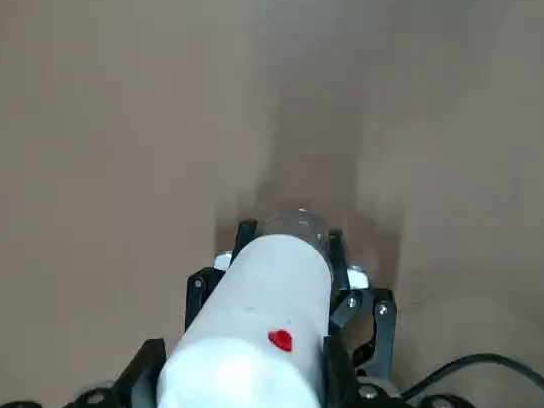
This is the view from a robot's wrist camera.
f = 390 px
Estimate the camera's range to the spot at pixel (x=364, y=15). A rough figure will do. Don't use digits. two hundred sixty-three millimetres
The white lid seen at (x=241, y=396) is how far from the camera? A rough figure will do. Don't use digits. one hundred twenty-three millimetres
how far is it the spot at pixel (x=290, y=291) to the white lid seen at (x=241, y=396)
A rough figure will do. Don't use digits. forty-seven millimetres
